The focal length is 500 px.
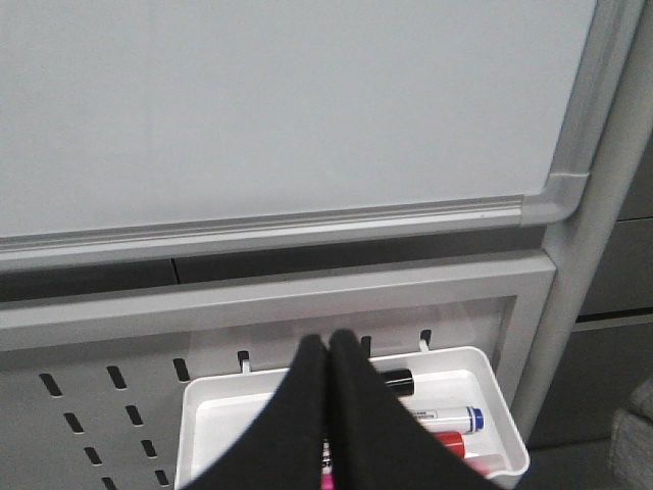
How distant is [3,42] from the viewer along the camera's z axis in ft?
0.616

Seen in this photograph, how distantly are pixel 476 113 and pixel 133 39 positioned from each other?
149 millimetres

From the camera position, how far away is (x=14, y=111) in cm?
20.3

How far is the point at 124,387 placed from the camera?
0.324 meters

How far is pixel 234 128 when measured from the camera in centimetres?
22.0

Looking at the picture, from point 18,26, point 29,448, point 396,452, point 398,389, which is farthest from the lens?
point 29,448

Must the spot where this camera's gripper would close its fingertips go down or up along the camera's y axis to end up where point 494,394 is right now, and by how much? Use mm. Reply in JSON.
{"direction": "down", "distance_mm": 67}

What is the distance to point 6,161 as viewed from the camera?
21.6cm

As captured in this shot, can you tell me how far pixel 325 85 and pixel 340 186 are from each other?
5.1cm

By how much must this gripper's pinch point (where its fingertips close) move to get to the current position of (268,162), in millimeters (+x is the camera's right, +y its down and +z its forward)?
(-29, -65, 114)

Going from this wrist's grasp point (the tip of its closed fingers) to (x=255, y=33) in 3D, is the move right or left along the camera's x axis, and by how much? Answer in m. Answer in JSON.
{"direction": "left", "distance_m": 0.030}

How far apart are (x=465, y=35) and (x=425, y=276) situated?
0.134m

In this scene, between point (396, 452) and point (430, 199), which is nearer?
point (396, 452)

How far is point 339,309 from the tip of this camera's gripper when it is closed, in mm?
176

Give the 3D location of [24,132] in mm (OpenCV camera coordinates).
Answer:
(-127, -42, 209)

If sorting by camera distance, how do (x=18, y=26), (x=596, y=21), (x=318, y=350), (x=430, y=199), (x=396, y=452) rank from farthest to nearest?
(x=430, y=199)
(x=596, y=21)
(x=18, y=26)
(x=318, y=350)
(x=396, y=452)

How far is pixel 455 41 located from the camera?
0.209 m

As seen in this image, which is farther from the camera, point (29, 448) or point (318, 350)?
point (29, 448)

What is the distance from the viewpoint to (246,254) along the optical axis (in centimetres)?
27.3

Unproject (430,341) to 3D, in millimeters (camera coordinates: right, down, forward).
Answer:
(67, 72, 337)

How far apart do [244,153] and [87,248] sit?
3.59 inches

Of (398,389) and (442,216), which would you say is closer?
(442,216)

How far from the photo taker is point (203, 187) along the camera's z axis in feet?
0.772

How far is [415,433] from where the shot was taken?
7.4cm

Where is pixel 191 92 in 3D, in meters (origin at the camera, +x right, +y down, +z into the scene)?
(-0.058, -0.059, 0.208)

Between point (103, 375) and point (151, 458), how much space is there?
0.102m

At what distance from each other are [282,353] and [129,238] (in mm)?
129
